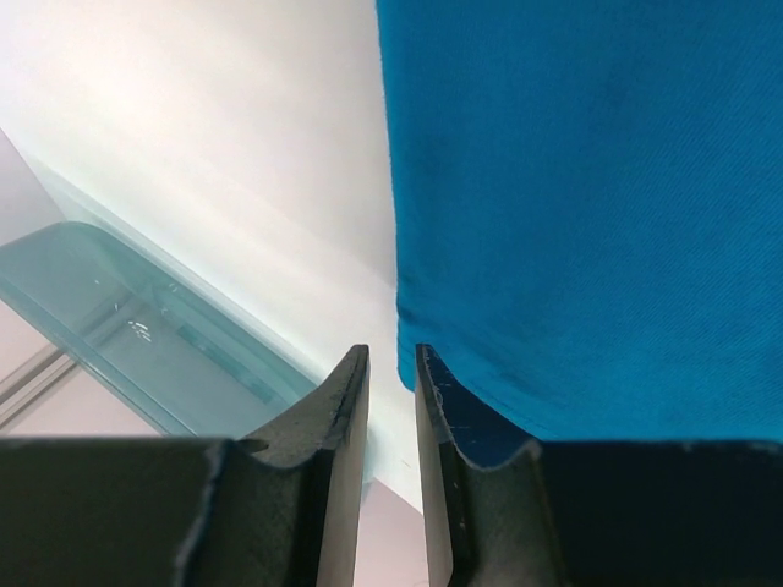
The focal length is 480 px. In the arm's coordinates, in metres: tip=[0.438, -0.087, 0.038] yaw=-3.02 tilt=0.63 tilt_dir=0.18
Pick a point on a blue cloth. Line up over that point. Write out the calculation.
Blue cloth: pixel (589, 147)
Spot straight below the gripper: (424, 312)
Gap right in the picture ≈ 0.032 m
Gap up in the picture ≈ 0.076 m
Picture right, in the arm's axes = (cos(yaw), sin(yaw)) = (cos(-3.02), sin(-3.02)) = (-0.993, -0.121)
Picture up, in the arm's axes = (-sin(yaw), cos(yaw)) = (0.121, -0.993)
Move = gap right × picture right + gap up × picture up = 0.032 × (-0.993, -0.121) + 0.076 × (0.121, -0.993) = (-0.023, -0.079) m
New position = tip + move = (0.438, -0.087) + (-0.023, -0.079) = (0.415, -0.166) m
Distance to move = √((-0.023)² + (-0.079)²) = 0.082 m
Lined up already (within 0.02 m)? 0.082 ≥ 0.02, so no
